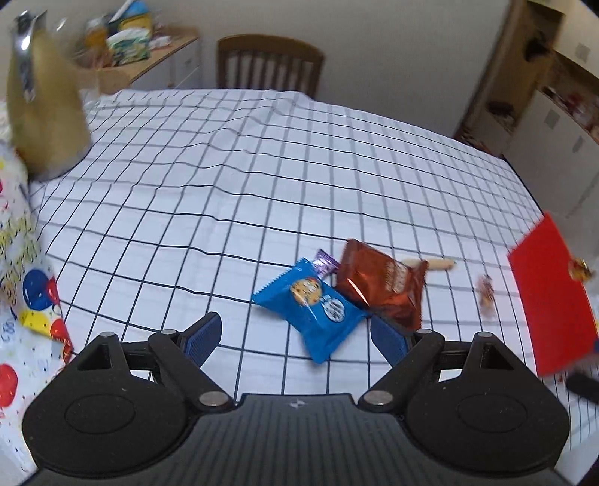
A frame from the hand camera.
Query: How far does the camera sit from the blue pack near 309,308 (mm)? No need to be exact. Don't use digits.
Result: Two hundred fifteen millimetres
Query: Distance from camera: which is greater, point 458,192 or the counter near 262,180?
Result: Point 458,192
Query: How far off is point 191,379 from whoever took this picture (mm)? No need to be exact. Don't use digits.
Result: Sixty-six millimetres
Query: Tell me which of point 143,363 and the small purple sweet near 325,262 is more distant from the lens.
Result: The small purple sweet near 325,262
